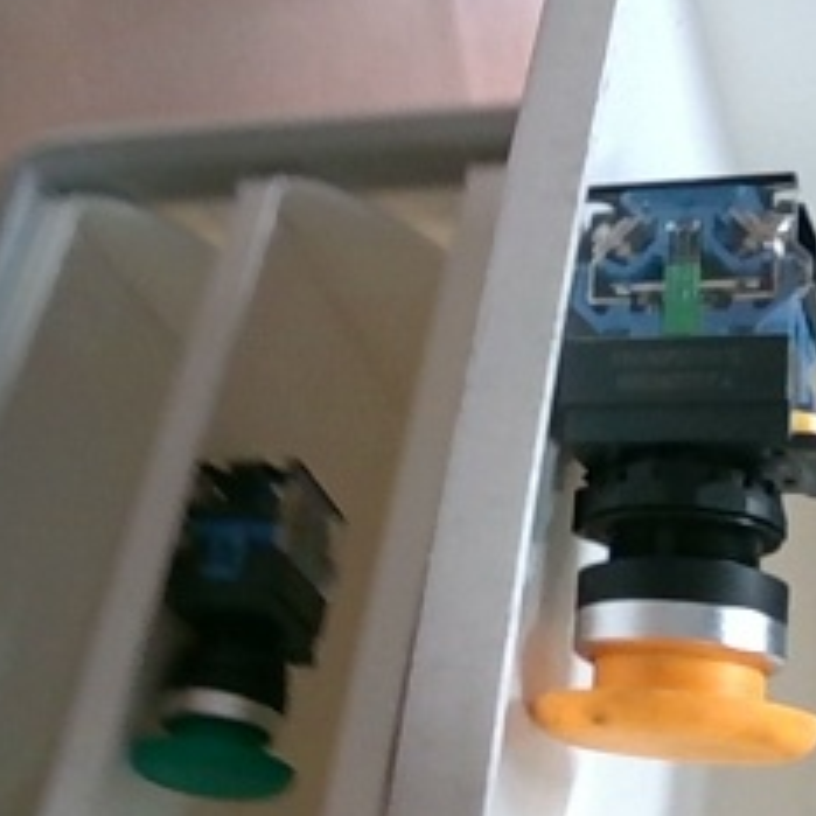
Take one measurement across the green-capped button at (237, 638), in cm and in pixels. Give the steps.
Physical size ≈ 8.3 cm
Edge pixels: (203, 797), (276, 462)
Size in the image = √((276 − 203)² + (797 − 462)²) = 343 px
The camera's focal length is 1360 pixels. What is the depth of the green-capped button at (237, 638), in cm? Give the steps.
Depth = focal length × physical size ÷ size in the image = 1360 × 8.3 ÷ 343 = 32.9 cm
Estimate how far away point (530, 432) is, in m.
0.17
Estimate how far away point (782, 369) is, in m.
0.21
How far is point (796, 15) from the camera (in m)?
0.30
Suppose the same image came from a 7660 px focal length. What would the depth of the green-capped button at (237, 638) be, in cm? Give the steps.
Depth = focal length × physical size ÷ size in the image = 7660 × 8.3 ÷ 343 = 185.4 cm
